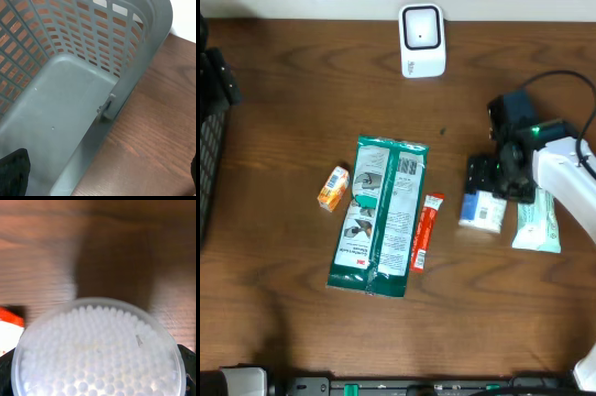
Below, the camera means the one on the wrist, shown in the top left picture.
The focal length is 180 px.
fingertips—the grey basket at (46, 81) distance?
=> 408 millimetres
